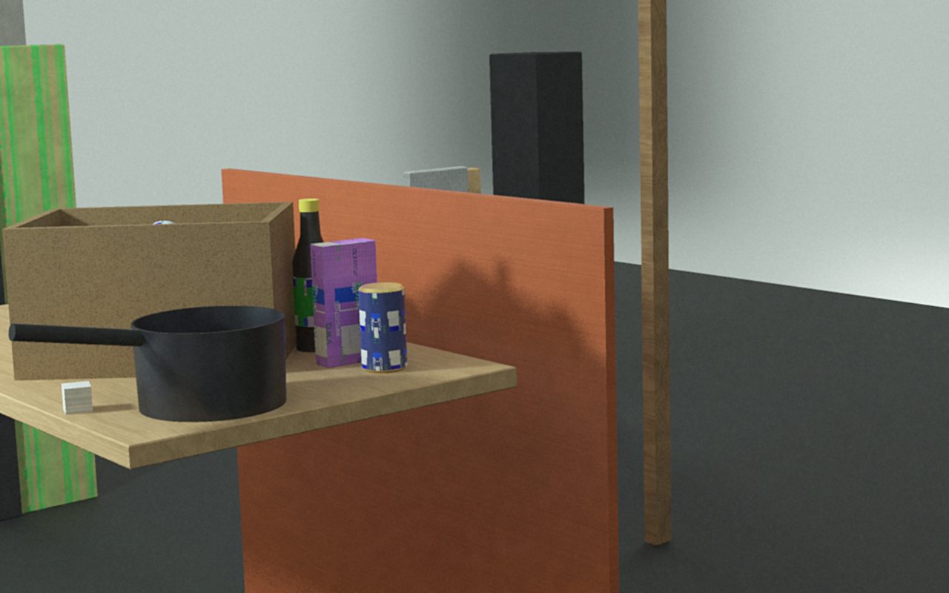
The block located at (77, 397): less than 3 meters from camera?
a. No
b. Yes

b. Yes

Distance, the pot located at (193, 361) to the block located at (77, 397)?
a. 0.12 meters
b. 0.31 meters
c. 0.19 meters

c. 0.19 meters

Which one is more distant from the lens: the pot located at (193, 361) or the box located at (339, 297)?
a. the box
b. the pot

a. the box

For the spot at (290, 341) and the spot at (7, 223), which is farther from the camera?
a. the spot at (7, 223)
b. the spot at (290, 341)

a. the spot at (7, 223)

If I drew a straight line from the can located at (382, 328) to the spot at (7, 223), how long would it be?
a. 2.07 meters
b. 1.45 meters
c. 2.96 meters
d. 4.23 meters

a. 2.07 meters

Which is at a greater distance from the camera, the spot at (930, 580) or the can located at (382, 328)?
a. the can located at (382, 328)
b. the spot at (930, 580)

b. the spot at (930, 580)

